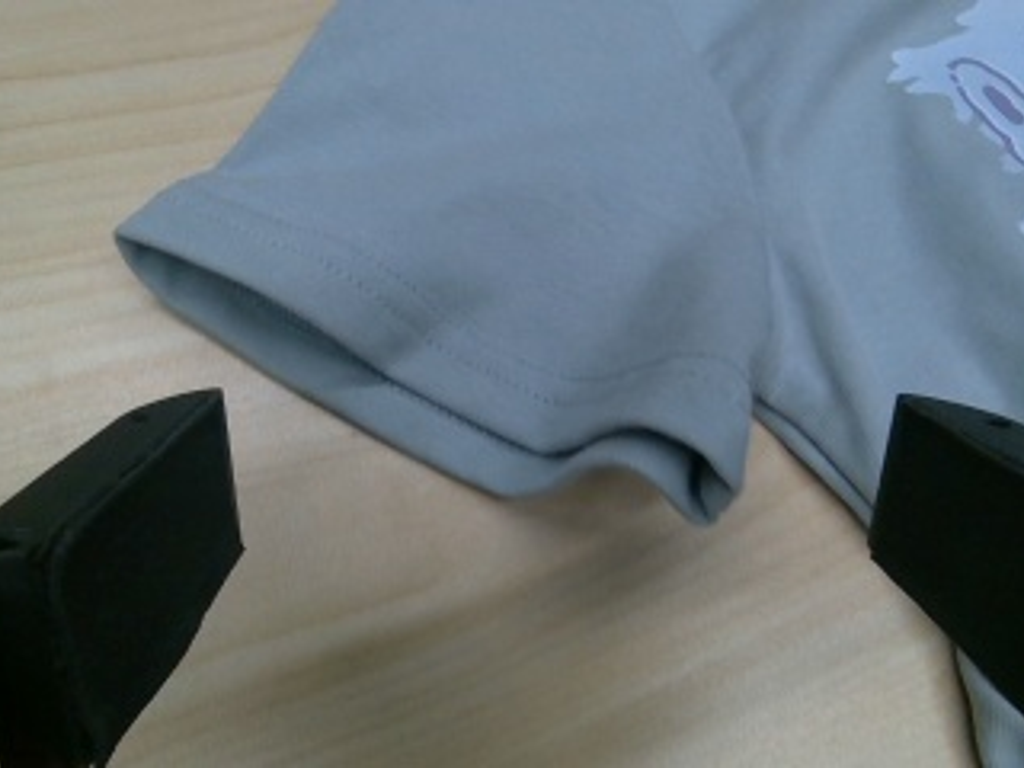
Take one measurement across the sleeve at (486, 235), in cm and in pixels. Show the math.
Actual size: about 13.0 cm
Opposite edges: (166, 192), (766, 273)
Size in the image = sqrt((766 - 166)^2 + (273 - 192)^2) = 605 px
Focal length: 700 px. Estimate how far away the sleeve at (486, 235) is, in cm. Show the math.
Depth = focal length * actual size / size in the image = 700 * 13.0 / 605 = 15.0 cm
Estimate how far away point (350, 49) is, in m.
0.172
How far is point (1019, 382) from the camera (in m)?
0.152
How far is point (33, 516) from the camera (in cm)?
6.1
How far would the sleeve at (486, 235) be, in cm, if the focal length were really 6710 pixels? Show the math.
Depth = focal length * actual size / size in the image = 6710 * 13.0 / 605 = 144.2 cm
